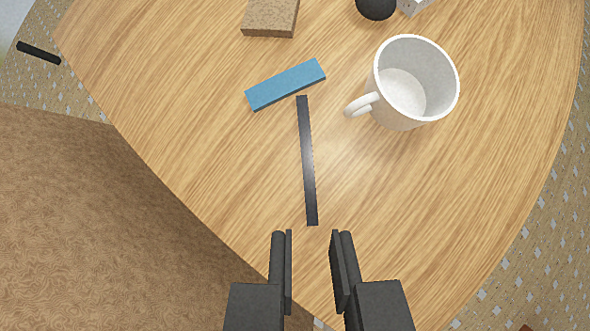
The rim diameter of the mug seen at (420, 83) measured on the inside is 8.8cm.
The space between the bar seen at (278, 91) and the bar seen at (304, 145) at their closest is 0.7cm.
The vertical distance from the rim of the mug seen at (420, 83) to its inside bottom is 7.8cm.
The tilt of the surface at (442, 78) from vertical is 2°.
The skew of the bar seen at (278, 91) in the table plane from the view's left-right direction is 25°.
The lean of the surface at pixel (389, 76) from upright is 90°.
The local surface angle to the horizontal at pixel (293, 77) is 0°.
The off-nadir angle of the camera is 6°.
